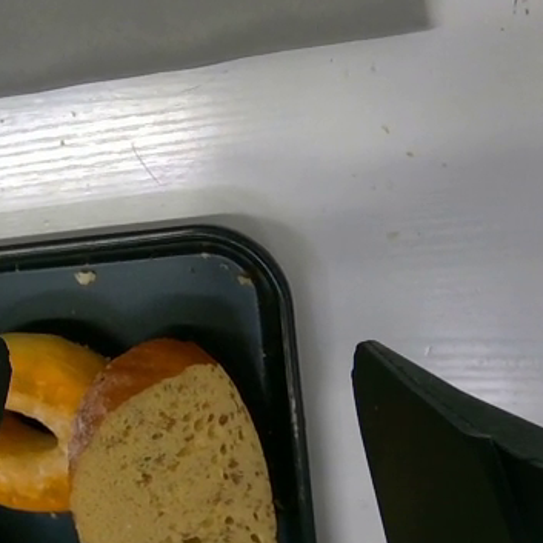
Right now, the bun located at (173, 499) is 5 inches from the gripper tips.
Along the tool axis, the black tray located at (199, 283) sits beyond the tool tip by 4 inches.
